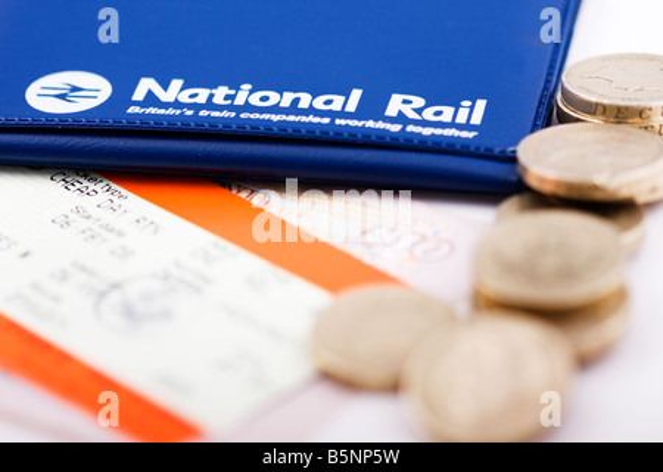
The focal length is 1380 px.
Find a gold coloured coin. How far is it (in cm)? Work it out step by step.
Pixel: (486, 378)
Opposite edges: (404, 404), (572, 350)
Size in pixels = √((572 - 404)² + (404 - 350)²) = 176 px
Physical size ≈ 2.2 cm
Distance from the camera = focal length · physical size / size in pixels = 1380 · 2.2 / 176 = 17.3 cm
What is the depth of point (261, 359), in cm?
18.7
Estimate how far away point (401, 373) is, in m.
0.181
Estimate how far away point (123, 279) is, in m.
0.202
